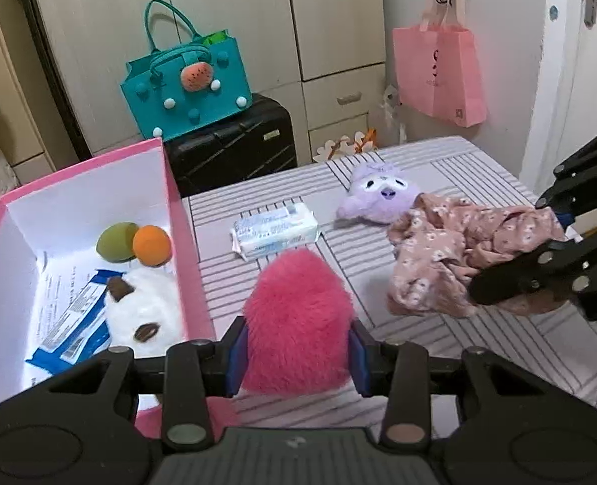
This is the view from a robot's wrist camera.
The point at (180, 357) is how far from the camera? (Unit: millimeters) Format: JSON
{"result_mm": 97}

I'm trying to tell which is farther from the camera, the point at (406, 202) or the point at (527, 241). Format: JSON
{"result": "point at (406, 202)"}

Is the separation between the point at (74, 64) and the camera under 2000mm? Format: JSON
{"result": true}

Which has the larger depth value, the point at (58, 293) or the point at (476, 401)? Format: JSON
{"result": "point at (58, 293)"}

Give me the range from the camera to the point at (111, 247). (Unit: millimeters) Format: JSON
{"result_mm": 351}

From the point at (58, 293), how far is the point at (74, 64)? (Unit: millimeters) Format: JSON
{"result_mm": 751}

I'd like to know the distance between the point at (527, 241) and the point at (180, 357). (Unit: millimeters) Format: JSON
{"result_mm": 146}

